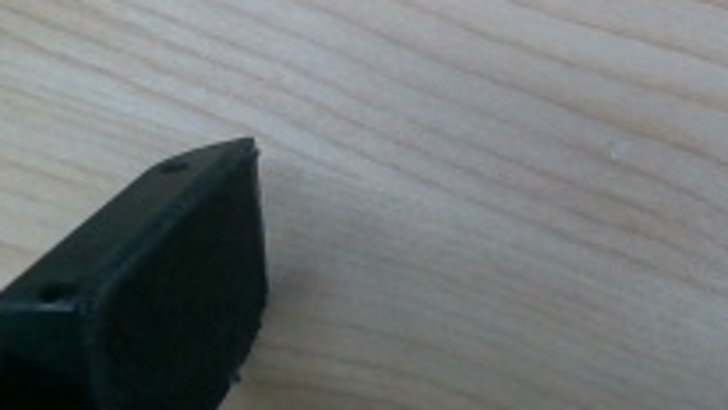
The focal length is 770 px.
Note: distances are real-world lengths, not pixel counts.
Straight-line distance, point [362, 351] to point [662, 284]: 4 cm.
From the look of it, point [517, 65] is 12 cm from the camera.
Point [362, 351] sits 10 cm from the camera.
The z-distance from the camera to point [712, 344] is 9 cm.
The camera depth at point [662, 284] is 10 cm.
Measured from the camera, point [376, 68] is 12 cm away.
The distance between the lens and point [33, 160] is 12 cm.
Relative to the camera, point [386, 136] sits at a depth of 11 cm.
